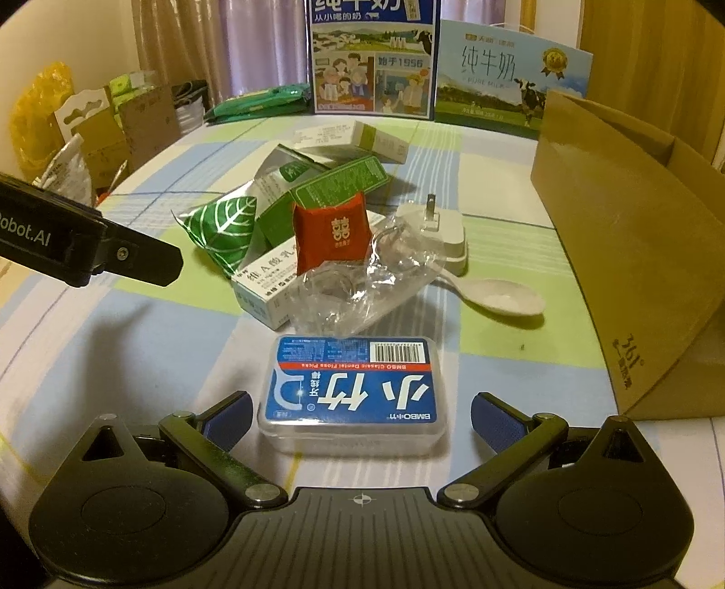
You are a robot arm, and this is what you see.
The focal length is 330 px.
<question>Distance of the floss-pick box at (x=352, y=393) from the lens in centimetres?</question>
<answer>14.7 cm</answer>
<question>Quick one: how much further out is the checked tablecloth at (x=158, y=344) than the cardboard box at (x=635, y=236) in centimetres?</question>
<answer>4.9 cm</answer>
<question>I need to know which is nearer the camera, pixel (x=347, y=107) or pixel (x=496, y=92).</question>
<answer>pixel (x=496, y=92)</answer>
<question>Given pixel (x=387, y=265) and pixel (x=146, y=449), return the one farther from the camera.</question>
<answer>pixel (x=387, y=265)</answer>
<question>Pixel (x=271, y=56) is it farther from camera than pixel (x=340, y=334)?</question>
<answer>yes</answer>
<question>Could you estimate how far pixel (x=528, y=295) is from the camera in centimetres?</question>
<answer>22.1 cm</answer>
